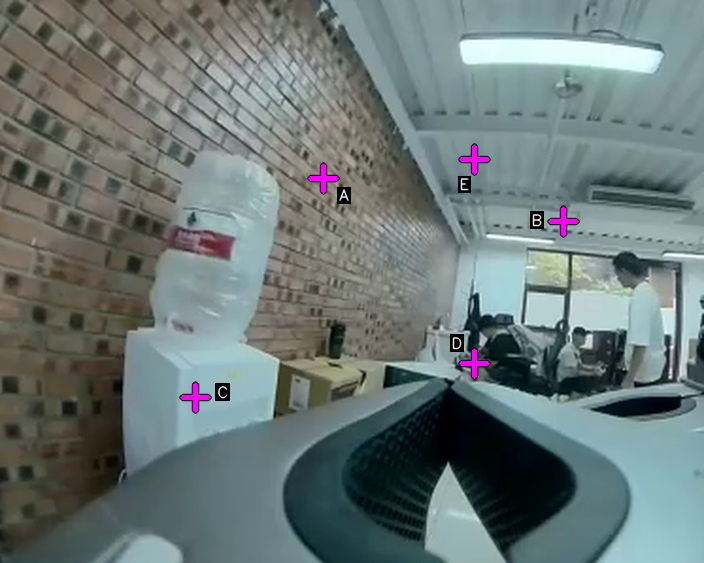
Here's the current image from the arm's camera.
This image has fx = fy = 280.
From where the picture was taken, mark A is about 4.9 feet away.
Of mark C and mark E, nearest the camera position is mark C.
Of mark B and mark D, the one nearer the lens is mark D.
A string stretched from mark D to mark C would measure 8.5 feet.
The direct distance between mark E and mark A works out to 7.6 feet.
